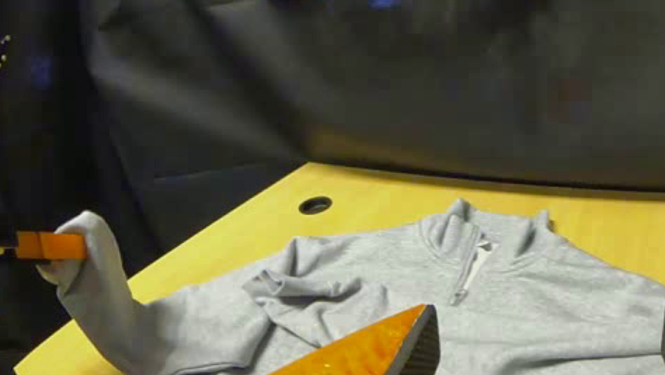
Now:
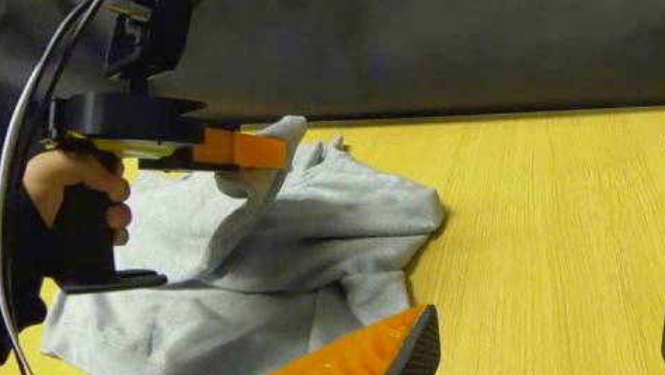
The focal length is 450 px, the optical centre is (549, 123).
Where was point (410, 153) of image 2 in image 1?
[631, 233]
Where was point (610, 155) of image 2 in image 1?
out of view
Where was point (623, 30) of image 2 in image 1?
out of view
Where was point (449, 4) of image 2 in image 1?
out of view
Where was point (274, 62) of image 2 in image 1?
[466, 112]
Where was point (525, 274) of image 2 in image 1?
out of view
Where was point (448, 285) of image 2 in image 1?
out of view
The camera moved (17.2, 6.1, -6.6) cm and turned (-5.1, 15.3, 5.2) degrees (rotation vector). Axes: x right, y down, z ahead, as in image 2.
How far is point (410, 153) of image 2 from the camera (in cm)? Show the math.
Same point in image 1: (631, 233)
Lens distortion: too large to triangulate
Depth ~ 61.3 cm
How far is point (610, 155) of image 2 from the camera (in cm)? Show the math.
Same point in image 1: out of view, so can't triangulate
Depth ~ 58.4 cm
